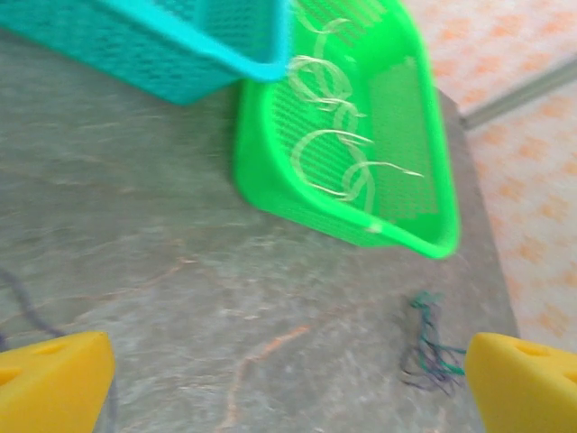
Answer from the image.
**Question:** To blur out the part of the teal basket at pixel column 178, row 50 for privacy, which half of the image should I blur, right or left?
**Answer:** left

**Question:** If only the left half of the picture were kept, would the part of the teal basket at pixel column 178, row 50 be cropped out?
**Answer:** no

